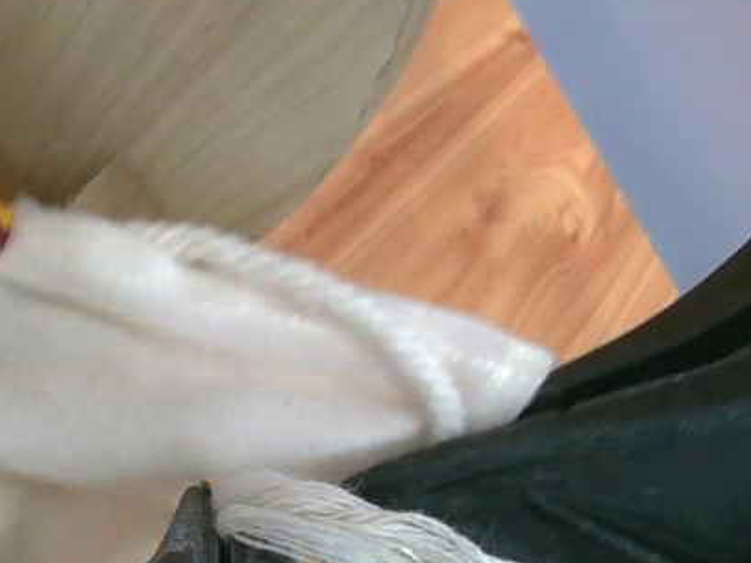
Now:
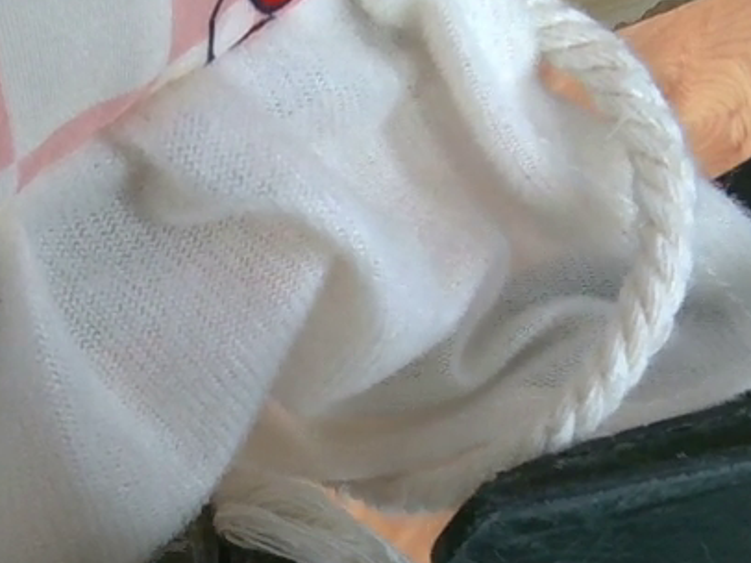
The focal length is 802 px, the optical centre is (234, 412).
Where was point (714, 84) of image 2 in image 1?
[539, 188]
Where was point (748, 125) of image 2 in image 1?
[581, 216]
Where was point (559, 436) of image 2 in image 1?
moved
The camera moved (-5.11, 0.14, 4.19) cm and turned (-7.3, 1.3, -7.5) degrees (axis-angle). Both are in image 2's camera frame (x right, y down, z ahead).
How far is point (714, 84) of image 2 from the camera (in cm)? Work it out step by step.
In image 1: (539, 188)
Lens distortion: small
With the camera's turn undone = (539, 188) rotated by (7.3, -1.3, 7.5) degrees = (565, 119)
Disparity in x = 565 − 714 = -149 px
Pixels from centre = 565 − 234 = 331 px
Depth = (focal length × move right − pixels from centre × move ahead) / disparity = (802 × (-5.11) − 331 × 4.19) / (-149) = (-4098.22 − 1386.89) / (-149) = -5485.11 / (-149) = 36.8 cm
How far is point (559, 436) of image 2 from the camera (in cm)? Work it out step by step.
In image 1: it moved, so can't triangulate
Depth by eye ≈ 9.4 cm
